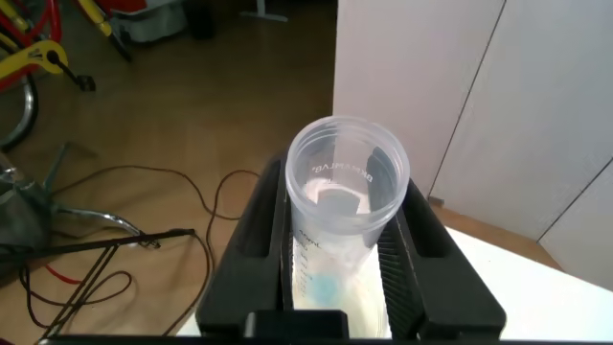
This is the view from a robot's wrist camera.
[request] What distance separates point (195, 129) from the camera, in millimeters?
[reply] 1673 millimeters
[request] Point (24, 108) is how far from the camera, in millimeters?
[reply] 1821 millimeters
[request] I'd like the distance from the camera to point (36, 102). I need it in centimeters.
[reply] 171.6 centimeters
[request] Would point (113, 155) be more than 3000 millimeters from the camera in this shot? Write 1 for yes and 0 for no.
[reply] 0
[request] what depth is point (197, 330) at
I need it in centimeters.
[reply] 24.0 centimeters
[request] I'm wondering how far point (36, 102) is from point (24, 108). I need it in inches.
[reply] 7.7 inches
